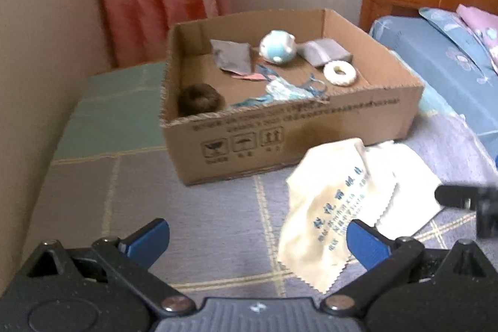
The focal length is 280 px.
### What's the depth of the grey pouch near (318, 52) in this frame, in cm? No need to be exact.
About 37 cm

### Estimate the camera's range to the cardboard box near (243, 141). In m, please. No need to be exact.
About 0.24 m

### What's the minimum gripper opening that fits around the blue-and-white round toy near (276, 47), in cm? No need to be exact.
About 5 cm

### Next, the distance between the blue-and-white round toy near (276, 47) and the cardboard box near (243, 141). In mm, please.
About 180 mm

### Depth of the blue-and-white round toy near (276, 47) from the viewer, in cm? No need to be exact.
About 35 cm

